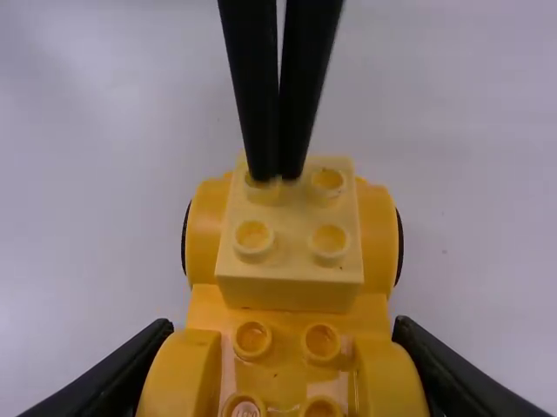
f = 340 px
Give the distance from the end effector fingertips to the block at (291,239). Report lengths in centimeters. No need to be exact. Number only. 3
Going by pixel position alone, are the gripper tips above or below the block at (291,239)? below
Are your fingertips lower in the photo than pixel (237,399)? no
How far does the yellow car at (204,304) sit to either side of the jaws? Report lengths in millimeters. left: 20
